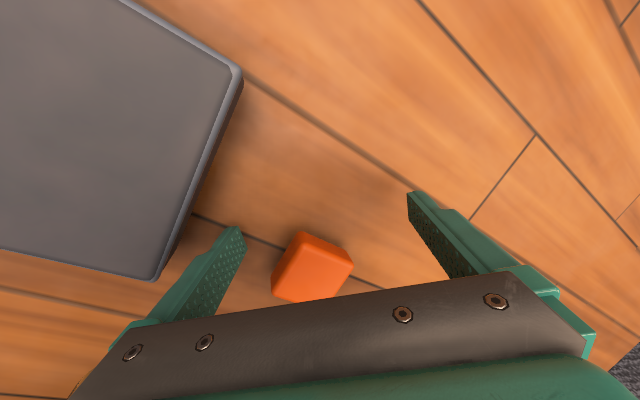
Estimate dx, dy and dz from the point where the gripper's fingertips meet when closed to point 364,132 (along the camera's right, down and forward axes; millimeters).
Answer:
(29, -60, 2)

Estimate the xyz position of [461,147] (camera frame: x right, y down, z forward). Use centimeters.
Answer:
(10.9, -4.0, 17.6)

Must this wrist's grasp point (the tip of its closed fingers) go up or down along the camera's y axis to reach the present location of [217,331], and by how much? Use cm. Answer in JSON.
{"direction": "down", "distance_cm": 2.0}

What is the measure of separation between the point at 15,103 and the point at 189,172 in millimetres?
60

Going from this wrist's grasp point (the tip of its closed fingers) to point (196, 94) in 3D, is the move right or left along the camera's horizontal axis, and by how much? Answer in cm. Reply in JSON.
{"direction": "left", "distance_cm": 5.3}

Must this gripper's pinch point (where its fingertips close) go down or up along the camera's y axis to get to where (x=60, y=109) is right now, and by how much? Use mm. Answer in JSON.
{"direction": "up", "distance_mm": 50}

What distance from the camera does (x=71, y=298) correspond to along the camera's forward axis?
0.484 ft

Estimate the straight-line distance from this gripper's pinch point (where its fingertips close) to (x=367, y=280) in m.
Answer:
0.085

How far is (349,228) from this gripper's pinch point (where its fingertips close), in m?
0.035

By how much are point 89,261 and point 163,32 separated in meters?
0.108

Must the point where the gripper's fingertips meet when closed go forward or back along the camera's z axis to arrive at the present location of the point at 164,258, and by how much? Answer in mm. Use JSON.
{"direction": "back", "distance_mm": 32}

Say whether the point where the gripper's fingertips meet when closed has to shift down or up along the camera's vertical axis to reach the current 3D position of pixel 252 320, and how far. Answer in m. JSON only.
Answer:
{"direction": "down", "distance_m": 0.018}

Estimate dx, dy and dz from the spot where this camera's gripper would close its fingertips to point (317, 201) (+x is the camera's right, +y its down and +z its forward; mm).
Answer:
(-3, -14, 12)

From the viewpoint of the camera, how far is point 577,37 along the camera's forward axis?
0.546 feet

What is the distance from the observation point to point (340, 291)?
0.198 metres

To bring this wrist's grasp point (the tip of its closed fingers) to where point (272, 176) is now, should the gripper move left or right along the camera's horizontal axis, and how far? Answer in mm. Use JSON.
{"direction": "left", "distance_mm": 33}

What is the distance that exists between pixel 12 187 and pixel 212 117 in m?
0.083

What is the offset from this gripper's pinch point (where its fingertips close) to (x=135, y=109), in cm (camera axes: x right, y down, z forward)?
(-7.6, -5.2, -5.9)

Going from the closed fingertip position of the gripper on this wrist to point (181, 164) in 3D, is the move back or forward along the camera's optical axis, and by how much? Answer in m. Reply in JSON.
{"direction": "back", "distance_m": 0.048}

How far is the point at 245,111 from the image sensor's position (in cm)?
13.4
